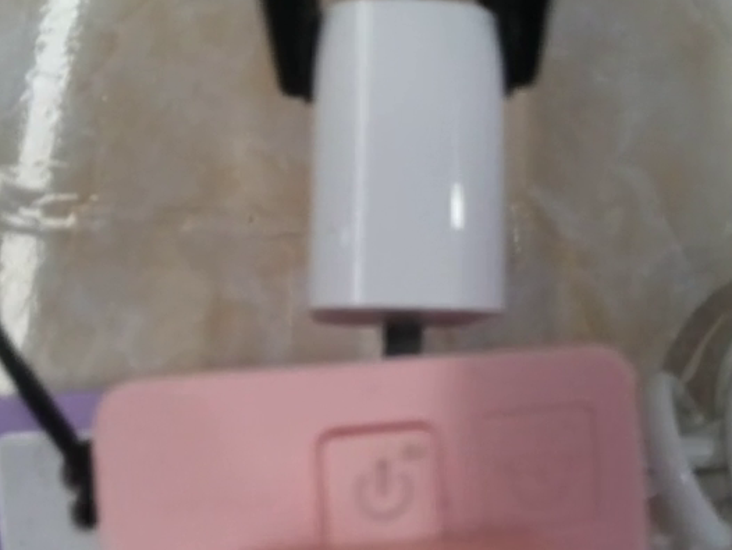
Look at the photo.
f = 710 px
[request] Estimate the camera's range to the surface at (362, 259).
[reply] 3.4 in
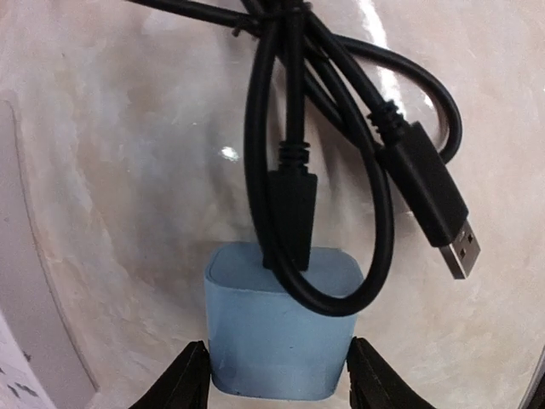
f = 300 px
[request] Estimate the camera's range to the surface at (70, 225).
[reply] 3.8 in
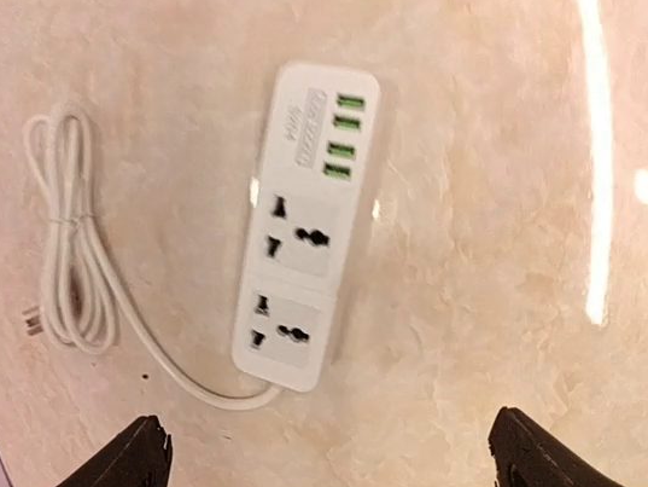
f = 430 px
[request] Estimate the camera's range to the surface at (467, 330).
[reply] 8.4 in
